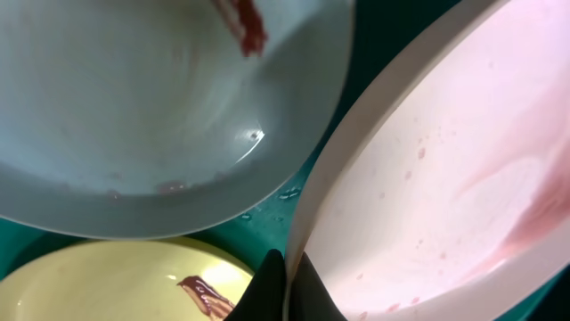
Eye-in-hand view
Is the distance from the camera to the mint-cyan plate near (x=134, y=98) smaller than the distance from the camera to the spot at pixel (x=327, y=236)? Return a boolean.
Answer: false
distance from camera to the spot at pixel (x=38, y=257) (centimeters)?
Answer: Close to 16.9 cm.
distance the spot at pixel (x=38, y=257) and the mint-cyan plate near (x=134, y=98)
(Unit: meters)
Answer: I get 0.121 m.
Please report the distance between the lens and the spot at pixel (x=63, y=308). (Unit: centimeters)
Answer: Roughly 18.1 cm.
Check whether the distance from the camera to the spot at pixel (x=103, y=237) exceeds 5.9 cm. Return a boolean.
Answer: true
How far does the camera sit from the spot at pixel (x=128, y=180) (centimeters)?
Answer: Depth: 15.2 cm.
